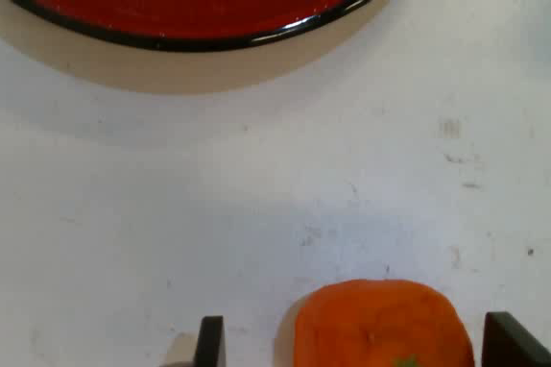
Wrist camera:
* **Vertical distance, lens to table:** 24.1 centimeters
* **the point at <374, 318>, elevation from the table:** 4.6 centimeters
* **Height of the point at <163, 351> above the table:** 0.0 centimeters
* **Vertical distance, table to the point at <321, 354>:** 4.2 centimeters
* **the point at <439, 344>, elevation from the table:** 4.6 centimeters
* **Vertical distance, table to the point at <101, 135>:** 0.0 centimeters
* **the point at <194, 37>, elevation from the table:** 3.4 centimeters
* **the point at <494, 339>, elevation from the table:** 7.5 centimeters
